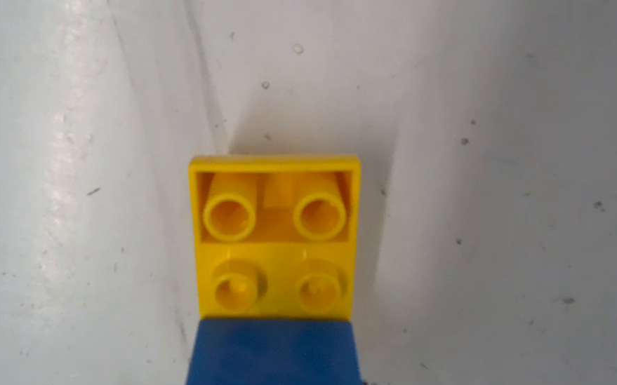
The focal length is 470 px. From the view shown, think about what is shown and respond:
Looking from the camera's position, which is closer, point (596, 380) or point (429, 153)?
point (429, 153)

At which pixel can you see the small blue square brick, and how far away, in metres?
(274, 372), 0.084 metres

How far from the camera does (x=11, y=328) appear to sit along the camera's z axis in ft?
0.39

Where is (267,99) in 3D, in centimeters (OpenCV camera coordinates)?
(-1.0, -2.0, 10.6)

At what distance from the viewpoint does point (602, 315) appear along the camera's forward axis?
12.9 centimetres

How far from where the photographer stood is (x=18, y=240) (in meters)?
0.11

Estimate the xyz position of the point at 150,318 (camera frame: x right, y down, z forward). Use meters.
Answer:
(-0.041, 0.030, 0.120)

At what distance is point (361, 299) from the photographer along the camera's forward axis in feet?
0.40

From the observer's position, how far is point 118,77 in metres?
0.10

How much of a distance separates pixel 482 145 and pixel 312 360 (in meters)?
0.06

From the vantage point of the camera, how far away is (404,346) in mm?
128

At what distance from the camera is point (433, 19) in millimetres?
104

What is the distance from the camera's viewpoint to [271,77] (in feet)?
0.34

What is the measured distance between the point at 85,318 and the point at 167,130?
2.01 inches

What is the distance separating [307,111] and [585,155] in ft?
0.22

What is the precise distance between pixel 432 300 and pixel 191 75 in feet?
0.26

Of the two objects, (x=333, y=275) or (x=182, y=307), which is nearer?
(x=333, y=275)
